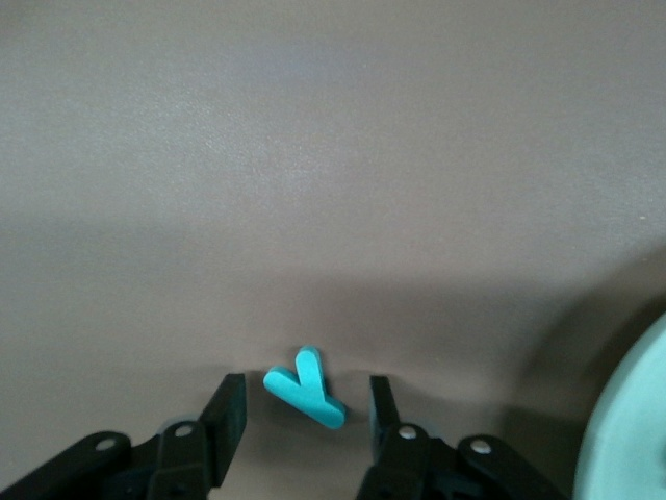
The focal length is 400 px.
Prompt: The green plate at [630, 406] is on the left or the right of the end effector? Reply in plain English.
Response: From what I can see, right.

